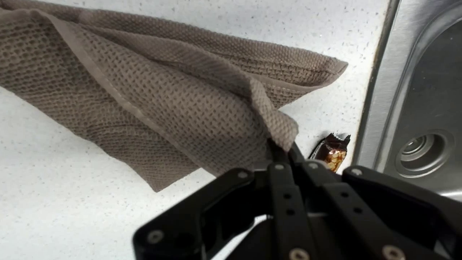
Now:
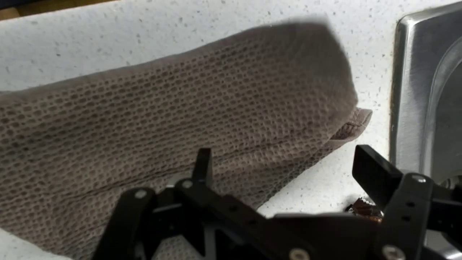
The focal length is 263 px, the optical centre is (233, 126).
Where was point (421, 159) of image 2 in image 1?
[391, 109]
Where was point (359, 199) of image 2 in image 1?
[331, 134]
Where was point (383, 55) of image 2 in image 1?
[377, 13]
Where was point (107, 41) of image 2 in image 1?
out of view
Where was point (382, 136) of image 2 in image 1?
[361, 85]
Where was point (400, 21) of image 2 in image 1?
out of view
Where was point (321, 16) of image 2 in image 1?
out of view
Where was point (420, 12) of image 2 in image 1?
out of view
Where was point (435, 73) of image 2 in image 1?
[420, 36]
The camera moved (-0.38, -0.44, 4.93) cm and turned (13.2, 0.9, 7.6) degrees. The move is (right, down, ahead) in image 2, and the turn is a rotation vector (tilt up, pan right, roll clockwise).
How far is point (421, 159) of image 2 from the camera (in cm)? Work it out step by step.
Same point in image 1: (391, 109)
Lens distortion: small
Without the rotation = (391, 109) rotated by (-13.2, -0.9, -7.6) degrees = (386, 149)
Shift in x = 386 − 421 = -35 px
Pixels from centre = 386 − 233 = 153 px
Depth = (focal length × move right − pixels from centre × move ahead) ÷ shift = (263 × (-0.38) − 153 × 4.93) ÷ (-35) = (-99.94 − 754.29) ÷ (-35) = -854.23 ÷ (-35) = 24.4 cm
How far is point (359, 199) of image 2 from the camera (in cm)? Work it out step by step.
Same point in image 1: (331, 134)
Lens distortion: small
Without the rotation = (331, 134) rotated by (-13.2, -0.9, -7.6) degrees = (333, 182)
Shift in x = 333 − 359 = -26 px
Pixels from centre = 333 − 233 = 100 px
Depth = (focal length × move right − pixels from centre × move ahead) ÷ shift = (263 × (-0.38) − 100 × 4.93) ÷ (-26) = (-99.94 − 493) ÷ (-26) = -592.94 ÷ (-26) = 22.8 cm
